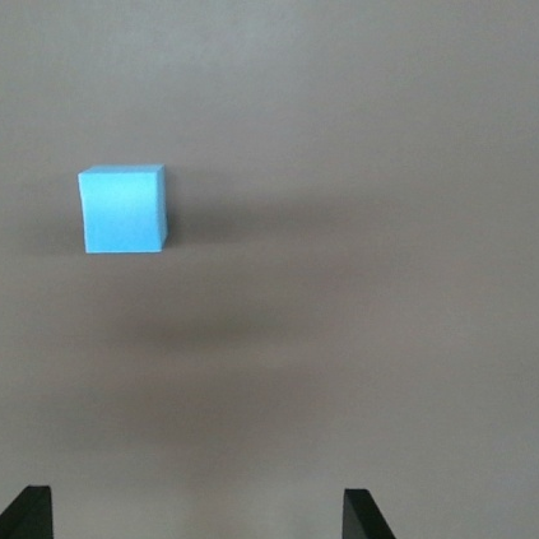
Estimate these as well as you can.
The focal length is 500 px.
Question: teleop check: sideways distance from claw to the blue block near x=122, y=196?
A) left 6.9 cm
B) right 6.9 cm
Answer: A

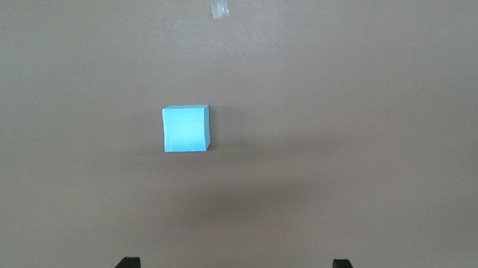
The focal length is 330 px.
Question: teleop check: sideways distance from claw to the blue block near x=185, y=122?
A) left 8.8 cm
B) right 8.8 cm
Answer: A

